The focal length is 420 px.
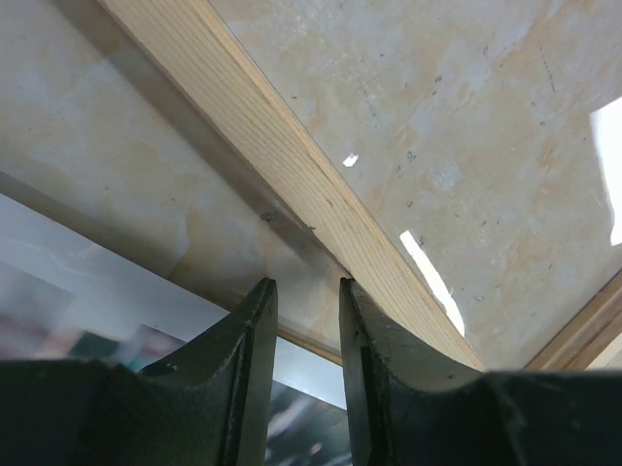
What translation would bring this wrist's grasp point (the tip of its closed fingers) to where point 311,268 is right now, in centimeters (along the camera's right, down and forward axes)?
(0.1, -0.6, 0.9)

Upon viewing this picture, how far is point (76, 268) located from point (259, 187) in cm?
6.0

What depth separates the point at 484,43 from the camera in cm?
15.4

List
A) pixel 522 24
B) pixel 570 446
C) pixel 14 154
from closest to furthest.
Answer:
pixel 570 446
pixel 14 154
pixel 522 24

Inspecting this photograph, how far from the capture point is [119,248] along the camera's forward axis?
0.127 metres

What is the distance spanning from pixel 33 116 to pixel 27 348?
0.068 m

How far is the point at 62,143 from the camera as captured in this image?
0.111 m

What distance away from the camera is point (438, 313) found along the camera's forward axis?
190 mm

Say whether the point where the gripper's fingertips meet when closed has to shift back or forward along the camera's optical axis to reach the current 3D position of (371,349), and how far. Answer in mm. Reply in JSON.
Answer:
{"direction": "back", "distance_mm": 65}

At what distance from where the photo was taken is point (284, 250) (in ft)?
0.494

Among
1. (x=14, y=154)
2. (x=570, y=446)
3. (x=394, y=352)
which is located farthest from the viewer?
(x=14, y=154)

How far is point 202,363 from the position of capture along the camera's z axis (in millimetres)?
75

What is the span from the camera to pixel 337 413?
0.607 feet

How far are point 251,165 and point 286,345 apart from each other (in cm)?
7.1

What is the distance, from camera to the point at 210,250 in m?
0.139

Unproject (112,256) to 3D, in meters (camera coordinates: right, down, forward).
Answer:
(-0.059, 0.007, 0.123)

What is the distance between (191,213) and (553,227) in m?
0.175

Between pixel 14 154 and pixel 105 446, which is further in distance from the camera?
pixel 14 154

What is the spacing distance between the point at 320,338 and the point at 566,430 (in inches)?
5.72

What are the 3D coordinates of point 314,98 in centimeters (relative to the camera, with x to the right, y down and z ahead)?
(0.1, -4.3, 13.5)

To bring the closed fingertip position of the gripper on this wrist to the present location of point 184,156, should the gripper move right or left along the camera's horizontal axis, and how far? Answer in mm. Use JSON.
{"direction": "left", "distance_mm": 37}

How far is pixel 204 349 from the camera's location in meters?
0.084

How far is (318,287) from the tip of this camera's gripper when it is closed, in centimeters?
1.5

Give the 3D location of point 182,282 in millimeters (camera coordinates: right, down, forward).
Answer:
(-43, 16, 139)

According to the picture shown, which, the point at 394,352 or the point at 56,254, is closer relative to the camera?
the point at 394,352

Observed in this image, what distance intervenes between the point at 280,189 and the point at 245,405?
0.263 feet

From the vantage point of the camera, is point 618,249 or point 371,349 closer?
point 371,349
